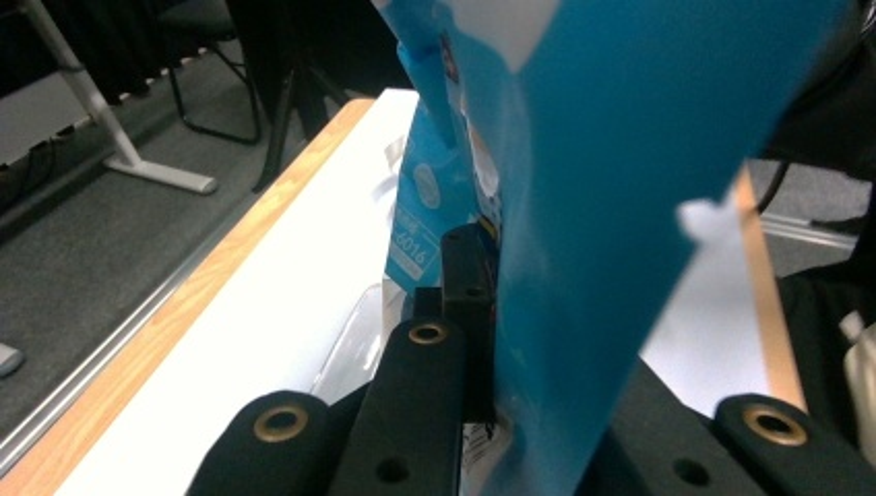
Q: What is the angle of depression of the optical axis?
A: About 46 degrees
